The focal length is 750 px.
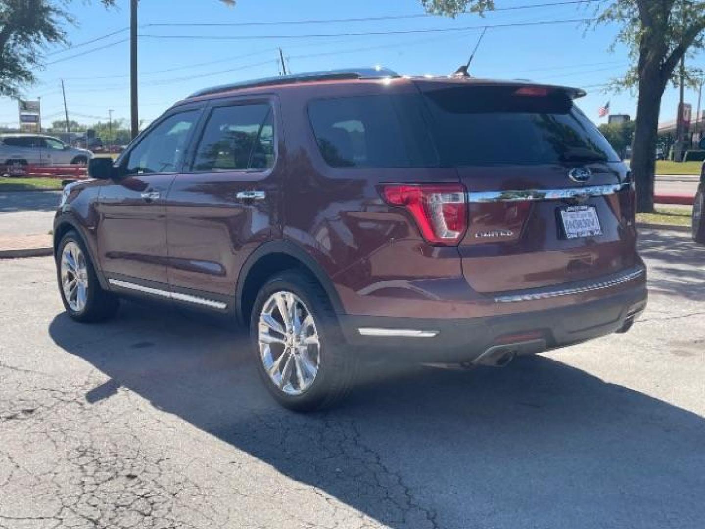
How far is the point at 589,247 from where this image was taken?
4.10 m

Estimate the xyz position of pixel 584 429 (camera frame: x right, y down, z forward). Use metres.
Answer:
(1.28, 0.91, 4.14)

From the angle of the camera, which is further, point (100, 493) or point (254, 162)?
point (254, 162)

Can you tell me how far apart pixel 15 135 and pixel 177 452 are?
33790mm

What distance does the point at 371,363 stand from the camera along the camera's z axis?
4.79 m

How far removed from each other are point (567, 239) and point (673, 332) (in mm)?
2703

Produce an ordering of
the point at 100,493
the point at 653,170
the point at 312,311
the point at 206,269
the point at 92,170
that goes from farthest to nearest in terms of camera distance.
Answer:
1. the point at 653,170
2. the point at 92,170
3. the point at 206,269
4. the point at 312,311
5. the point at 100,493

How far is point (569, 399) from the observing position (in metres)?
4.63

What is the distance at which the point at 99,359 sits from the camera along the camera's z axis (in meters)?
5.52

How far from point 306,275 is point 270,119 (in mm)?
1058

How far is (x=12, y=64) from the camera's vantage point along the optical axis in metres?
27.8

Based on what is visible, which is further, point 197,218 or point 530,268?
point 197,218

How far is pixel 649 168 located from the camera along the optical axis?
615 inches

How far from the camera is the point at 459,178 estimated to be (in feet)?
12.1

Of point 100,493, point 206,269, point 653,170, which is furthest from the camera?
point 653,170

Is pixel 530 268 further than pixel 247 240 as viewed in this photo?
No

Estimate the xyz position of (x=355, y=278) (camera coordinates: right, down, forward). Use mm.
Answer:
(14, 76, 3918)

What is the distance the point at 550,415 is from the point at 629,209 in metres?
1.32

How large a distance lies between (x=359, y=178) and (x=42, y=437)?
222 cm

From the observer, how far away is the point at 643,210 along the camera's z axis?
15.6 metres

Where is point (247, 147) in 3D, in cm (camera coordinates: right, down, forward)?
(-67, -75, 480)

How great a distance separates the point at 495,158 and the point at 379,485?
5.71 feet

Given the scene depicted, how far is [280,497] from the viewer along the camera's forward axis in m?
3.38
